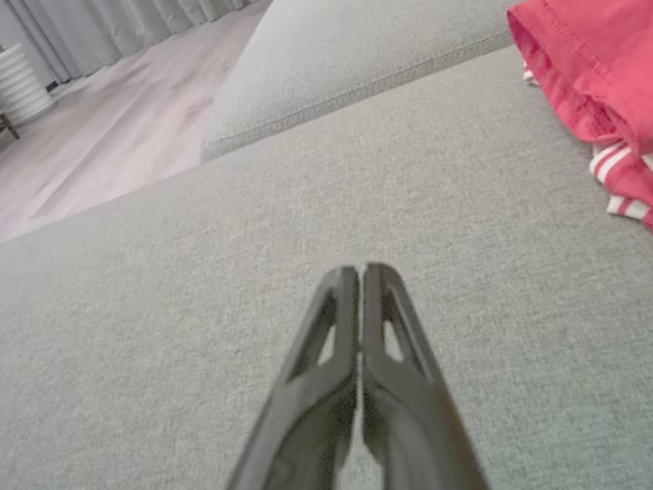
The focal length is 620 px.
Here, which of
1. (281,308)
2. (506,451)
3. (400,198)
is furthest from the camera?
(400,198)

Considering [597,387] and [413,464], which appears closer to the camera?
[413,464]

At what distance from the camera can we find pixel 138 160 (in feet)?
6.37

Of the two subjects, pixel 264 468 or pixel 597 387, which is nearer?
pixel 264 468

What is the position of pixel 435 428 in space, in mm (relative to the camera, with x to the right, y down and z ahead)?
(13, 21, 71)

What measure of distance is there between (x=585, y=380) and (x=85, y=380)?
218 millimetres

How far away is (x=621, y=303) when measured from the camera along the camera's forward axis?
0.662ft

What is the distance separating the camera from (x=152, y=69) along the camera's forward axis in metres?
3.09

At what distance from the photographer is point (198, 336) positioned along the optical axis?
279 millimetres

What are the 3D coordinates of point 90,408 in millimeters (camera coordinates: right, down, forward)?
(-103, 71, 272)

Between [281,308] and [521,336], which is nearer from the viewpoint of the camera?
[521,336]

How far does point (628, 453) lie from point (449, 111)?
0.805ft

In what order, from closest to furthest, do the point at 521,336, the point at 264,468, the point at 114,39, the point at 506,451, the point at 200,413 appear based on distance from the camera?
1. the point at 264,468
2. the point at 506,451
3. the point at 521,336
4. the point at 200,413
5. the point at 114,39

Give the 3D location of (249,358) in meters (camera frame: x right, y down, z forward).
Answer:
(-0.031, 0.046, 0.253)

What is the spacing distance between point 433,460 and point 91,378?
0.25 meters

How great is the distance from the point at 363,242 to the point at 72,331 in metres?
0.17

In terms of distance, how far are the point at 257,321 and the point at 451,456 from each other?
0.681 feet

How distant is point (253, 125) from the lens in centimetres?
66.3

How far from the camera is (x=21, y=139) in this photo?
3.02 meters

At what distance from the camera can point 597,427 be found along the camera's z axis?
175 millimetres

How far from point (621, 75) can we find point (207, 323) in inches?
8.30

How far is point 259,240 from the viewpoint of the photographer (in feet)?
1.06

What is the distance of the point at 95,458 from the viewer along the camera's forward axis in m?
0.25
